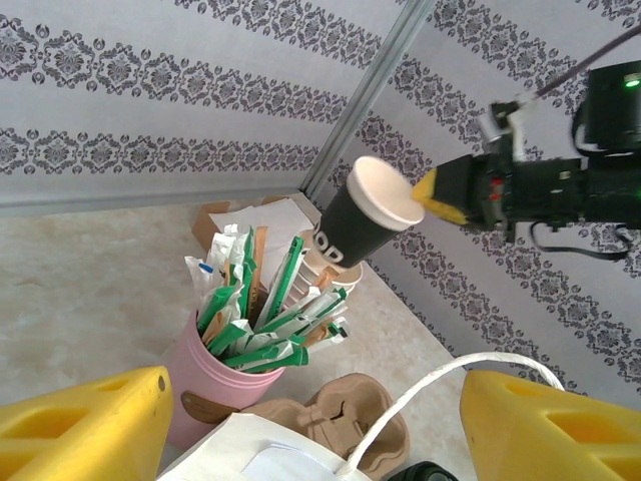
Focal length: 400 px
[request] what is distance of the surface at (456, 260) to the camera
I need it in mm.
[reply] About 804 millimetres from the camera.
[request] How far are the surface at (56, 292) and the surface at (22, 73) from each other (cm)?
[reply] About 25.6 centimetres.
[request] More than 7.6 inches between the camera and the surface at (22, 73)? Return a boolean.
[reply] True
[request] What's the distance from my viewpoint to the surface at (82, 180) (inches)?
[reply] Estimated at 23.4 inches.
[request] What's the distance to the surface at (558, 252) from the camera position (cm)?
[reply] About 67.9 centimetres.
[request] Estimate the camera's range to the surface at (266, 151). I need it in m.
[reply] About 0.828 metres.
